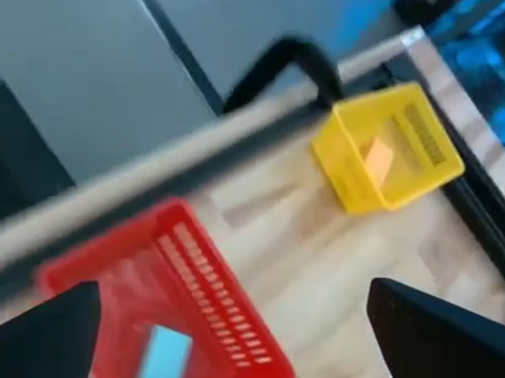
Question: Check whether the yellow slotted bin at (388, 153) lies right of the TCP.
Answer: Yes

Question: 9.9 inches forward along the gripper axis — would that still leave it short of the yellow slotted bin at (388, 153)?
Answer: Yes

